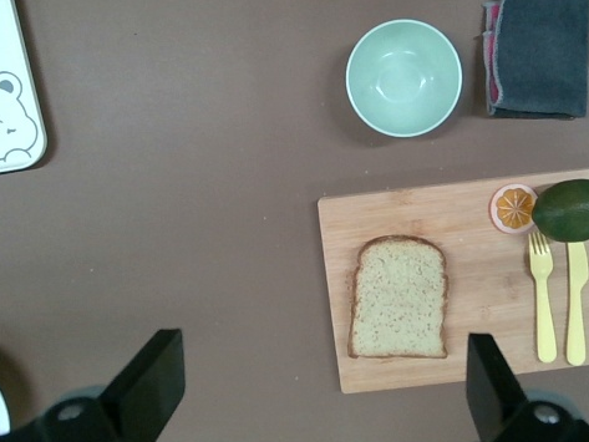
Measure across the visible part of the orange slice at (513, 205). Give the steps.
Physical size ≈ 5.6 cm
Edge pixels: (513, 184), (513, 233)
Apparent size = 233 − 184 = 49 px
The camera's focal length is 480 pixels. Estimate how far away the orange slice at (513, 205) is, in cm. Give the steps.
Distance = focal length × physical size ÷ apparent size = 480 × 5.6 ÷ 49 = 54.9 cm
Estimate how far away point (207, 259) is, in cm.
56.9
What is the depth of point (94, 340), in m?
0.58
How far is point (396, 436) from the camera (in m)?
0.59
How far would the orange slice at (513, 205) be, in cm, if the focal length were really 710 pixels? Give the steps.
Distance = focal length × physical size ÷ apparent size = 710 × 5.6 ÷ 49 = 81.1 cm
